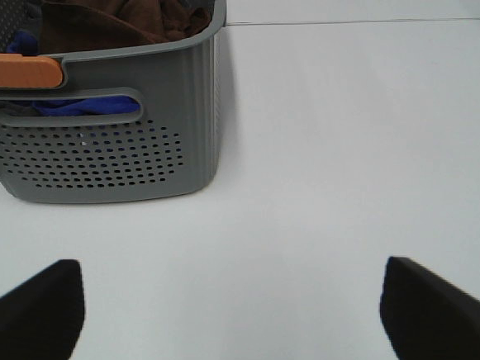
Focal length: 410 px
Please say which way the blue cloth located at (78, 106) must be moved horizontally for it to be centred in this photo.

right

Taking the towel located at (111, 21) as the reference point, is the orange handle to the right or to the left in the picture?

left

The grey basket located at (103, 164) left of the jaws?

Yes.

